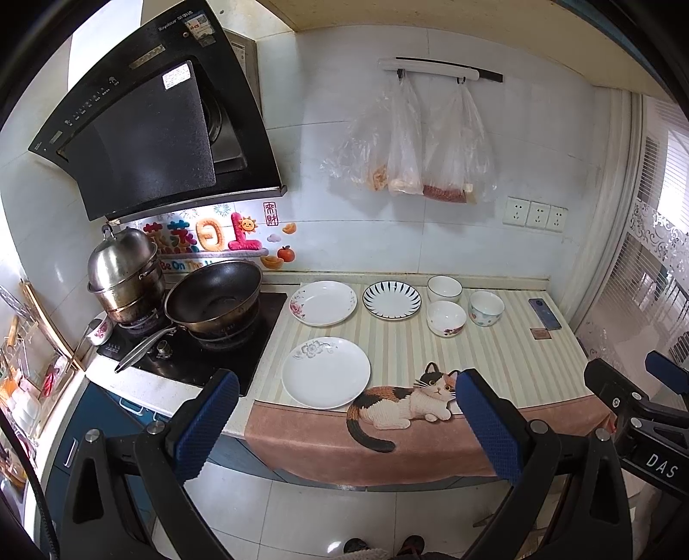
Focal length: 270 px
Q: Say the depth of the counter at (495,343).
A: 25.4 in
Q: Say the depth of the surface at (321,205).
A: 28.9 in
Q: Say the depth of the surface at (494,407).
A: 3.3 in
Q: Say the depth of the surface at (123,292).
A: 23.3 in
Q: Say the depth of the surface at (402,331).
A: 28.0 in
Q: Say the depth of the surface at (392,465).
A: 18.7 in
